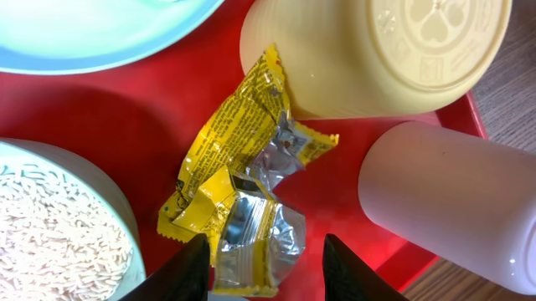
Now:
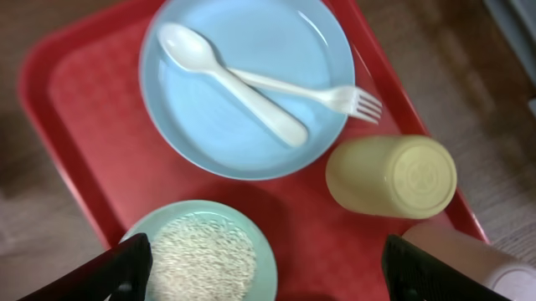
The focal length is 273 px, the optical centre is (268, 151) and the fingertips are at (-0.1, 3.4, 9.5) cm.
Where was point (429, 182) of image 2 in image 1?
[453, 21]
